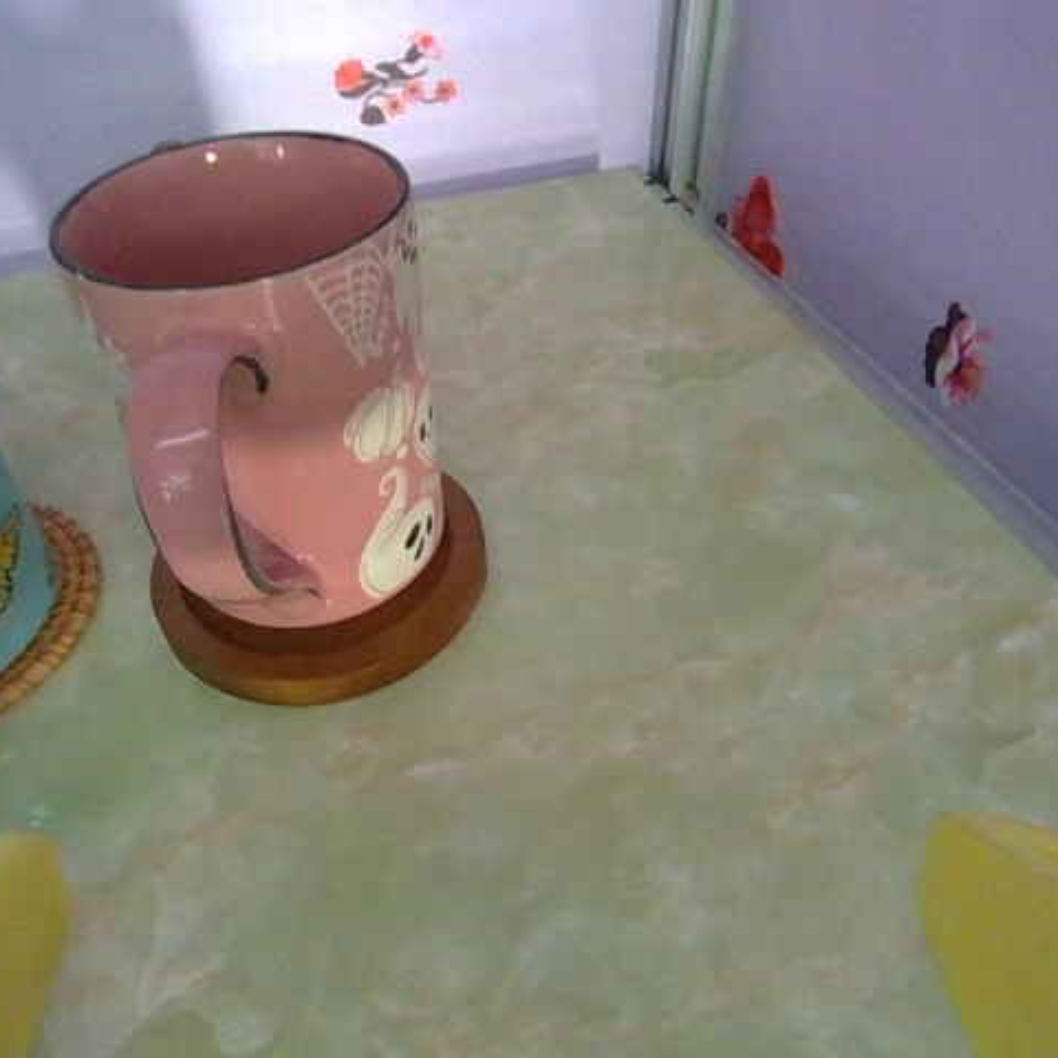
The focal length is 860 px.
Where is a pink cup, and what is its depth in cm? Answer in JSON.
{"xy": [318, 417], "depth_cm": 20.5}
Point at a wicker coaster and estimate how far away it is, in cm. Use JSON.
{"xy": [73, 549], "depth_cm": 29.8}
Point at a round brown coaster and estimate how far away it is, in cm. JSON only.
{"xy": [331, 662], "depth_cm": 25.0}
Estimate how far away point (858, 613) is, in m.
0.27
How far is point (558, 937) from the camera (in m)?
0.20
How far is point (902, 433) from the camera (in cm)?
32.8
